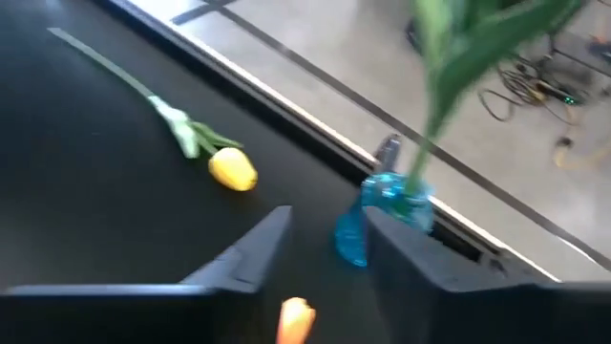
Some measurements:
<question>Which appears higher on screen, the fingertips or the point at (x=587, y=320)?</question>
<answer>The fingertips</answer>
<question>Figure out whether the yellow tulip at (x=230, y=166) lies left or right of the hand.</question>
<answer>Left</answer>
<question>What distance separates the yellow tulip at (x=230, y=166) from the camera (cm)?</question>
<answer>About 30.9 cm</answer>
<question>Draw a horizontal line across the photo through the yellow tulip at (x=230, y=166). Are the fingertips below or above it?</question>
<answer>Below</answer>
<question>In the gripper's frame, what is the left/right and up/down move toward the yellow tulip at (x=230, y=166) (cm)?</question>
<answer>8.4 cm to the left and 5.1 cm down</answer>
